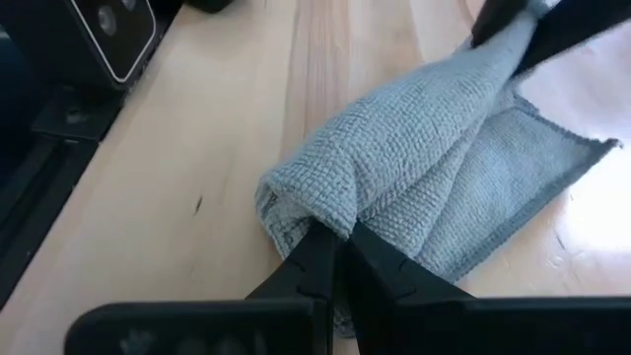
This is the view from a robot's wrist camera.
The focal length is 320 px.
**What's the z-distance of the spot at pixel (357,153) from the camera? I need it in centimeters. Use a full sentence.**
The spot at pixel (357,153) has a depth from the camera of 10.5 cm.

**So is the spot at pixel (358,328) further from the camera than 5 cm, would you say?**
Yes

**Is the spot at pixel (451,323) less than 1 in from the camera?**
No

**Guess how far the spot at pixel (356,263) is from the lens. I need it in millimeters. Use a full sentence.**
From where the picture was taken, the spot at pixel (356,263) is about 82 mm away.

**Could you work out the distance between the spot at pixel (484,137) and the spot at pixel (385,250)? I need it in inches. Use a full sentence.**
The segment joining the spot at pixel (484,137) and the spot at pixel (385,250) has a length of 4.5 in.

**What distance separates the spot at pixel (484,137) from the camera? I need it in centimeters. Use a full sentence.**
From where the picture was taken, the spot at pixel (484,137) is about 16.1 cm away.

